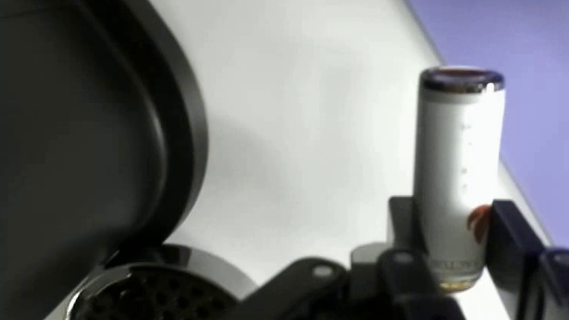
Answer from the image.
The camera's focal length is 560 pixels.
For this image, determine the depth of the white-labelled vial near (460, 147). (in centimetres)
approx. 14.0 cm

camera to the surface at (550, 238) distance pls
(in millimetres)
approx. 207 mm

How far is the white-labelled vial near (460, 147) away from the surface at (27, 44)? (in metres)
approx. 0.132 m

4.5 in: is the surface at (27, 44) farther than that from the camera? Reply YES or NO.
YES

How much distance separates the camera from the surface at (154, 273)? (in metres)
approx. 0.224 m

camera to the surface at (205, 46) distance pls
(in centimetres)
approx. 21.0 cm

